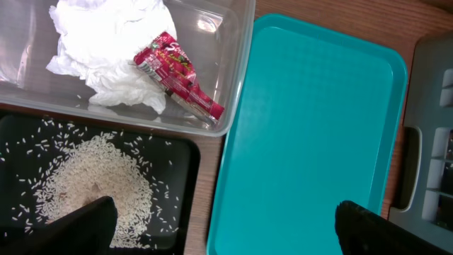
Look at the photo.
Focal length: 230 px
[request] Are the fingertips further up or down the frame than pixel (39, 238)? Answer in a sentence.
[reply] In the frame, the fingertips appear further up.
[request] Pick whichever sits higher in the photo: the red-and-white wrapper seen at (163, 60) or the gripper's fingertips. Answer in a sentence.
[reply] The red-and-white wrapper seen at (163, 60) is higher in the photo.
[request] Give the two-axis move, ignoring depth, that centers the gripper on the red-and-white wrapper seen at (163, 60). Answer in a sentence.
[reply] Along its own axes, the gripper should go toward the red-and-white wrapper by 8.1 cm to the left and 2.1 cm up.
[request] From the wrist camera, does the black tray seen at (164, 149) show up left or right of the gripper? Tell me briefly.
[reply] The black tray lies to the gripper's left.
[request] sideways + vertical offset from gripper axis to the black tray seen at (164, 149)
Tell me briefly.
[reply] You'd move 9.1 cm to the left and 10.4 cm down.
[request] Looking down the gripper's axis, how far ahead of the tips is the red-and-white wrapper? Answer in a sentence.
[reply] The along-axis distance from the fingertips to the red-and-white wrapper works out to 23.0 cm.
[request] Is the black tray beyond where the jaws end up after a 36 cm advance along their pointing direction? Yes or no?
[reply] no
